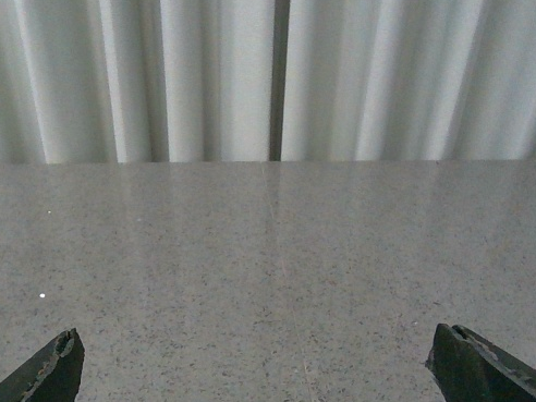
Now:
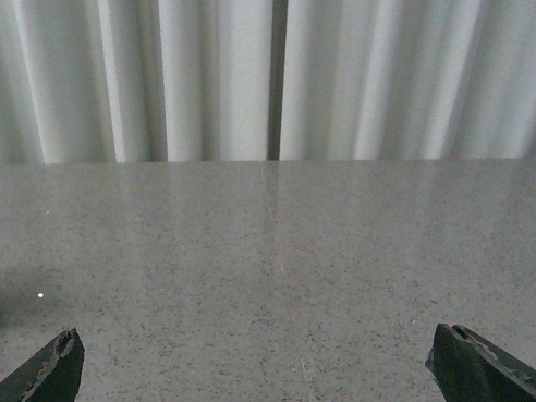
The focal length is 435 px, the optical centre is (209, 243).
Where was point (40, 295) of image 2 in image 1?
[42, 296]
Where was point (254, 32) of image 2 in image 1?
[256, 32]
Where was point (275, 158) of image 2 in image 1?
[276, 158]
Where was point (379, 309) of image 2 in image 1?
[381, 311]
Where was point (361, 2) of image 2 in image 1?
[363, 2]
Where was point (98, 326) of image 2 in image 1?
[100, 326]
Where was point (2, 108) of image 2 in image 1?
[4, 107]
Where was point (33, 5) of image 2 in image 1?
[34, 5]
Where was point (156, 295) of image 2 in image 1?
[158, 296]
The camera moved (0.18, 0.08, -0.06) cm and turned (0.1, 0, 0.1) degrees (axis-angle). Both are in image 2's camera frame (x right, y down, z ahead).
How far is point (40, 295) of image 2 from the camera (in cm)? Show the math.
In image 1: (42, 296)
Lens distortion: small
With the camera's turn undone = (42, 296) rotated by (-0.1, 0, -0.1) degrees = (42, 297)
Shift in x = 42 − 40 = 2 px, too small to triangulate
Depth by eye ≈ 38.6 cm
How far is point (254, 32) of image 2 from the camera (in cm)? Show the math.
In image 1: (256, 32)
Lens distortion: small
With the camera's turn undone = (256, 32) rotated by (-0.1, 0, -0.1) degrees = (256, 33)
Shift in x = 256 − 254 = 2 px, too small to triangulate
Depth by eye ≈ 60.9 cm
